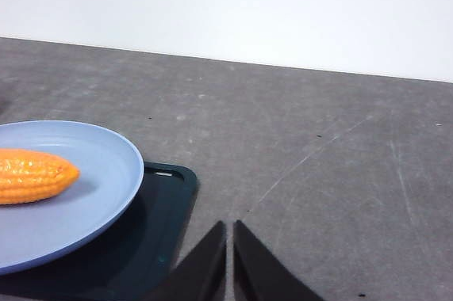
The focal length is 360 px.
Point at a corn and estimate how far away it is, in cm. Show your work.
Position in the image: (7, 176)
Endpoints: (23, 150), (23, 202)
Apparent span = 202 − 150 = 52 px
Real span ≈ 4.4 cm
Distance from the camera = focal length × real span / apparent span = 360 × 4.4 / 52 = 30.5 cm
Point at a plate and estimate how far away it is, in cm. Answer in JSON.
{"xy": [12, 238], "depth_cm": 27.1}
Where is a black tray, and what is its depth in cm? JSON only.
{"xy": [109, 273], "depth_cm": 25.3}
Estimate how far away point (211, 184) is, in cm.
35.9
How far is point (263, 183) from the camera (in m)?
0.367
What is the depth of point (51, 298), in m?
0.235
